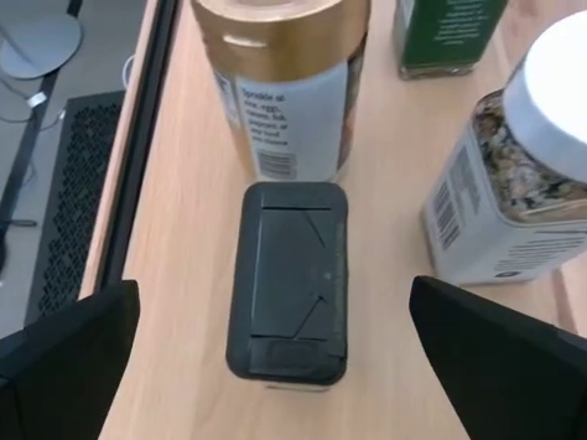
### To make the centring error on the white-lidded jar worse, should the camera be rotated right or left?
left

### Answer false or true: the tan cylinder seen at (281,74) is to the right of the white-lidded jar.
false

